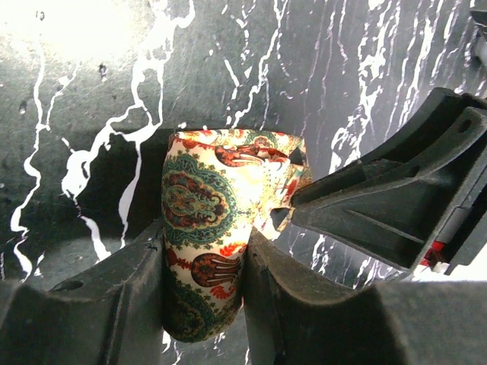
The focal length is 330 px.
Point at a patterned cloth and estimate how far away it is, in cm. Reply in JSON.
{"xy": [232, 178], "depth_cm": 10.4}
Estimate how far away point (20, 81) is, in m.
0.117
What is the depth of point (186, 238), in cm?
11.0
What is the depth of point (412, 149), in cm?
21.4
